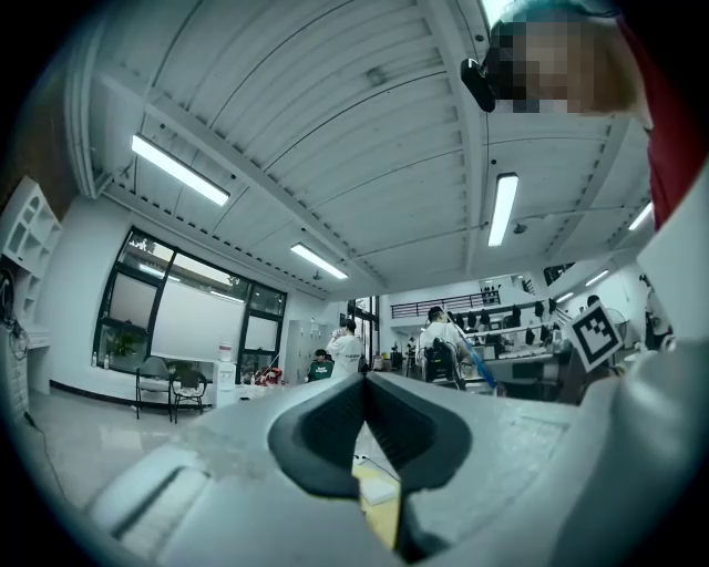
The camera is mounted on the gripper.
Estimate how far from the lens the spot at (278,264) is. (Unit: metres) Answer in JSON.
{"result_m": 3.24}
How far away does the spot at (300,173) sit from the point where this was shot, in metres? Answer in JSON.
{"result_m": 1.45}
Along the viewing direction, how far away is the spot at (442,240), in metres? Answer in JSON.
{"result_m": 2.41}
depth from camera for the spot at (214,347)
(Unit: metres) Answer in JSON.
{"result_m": 2.36}
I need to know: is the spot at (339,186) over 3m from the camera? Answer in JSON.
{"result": false}
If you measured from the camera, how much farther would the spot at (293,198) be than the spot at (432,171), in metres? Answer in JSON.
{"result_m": 0.35}
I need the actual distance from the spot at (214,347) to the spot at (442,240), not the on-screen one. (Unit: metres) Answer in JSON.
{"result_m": 4.32}
